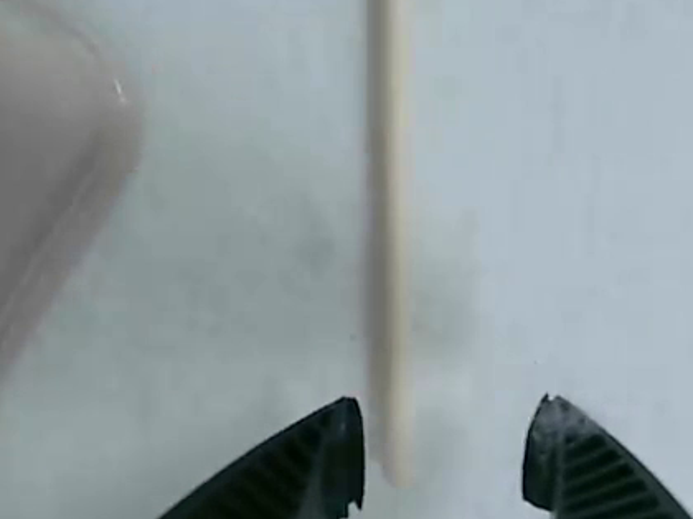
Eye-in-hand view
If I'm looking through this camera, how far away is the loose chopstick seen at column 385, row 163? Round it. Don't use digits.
fourteen centimetres
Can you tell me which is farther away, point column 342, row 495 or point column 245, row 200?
point column 245, row 200
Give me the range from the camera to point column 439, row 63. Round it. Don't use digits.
fourteen centimetres
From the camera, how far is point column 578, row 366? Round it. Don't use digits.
fifteen centimetres
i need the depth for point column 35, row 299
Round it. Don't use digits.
fifteen centimetres
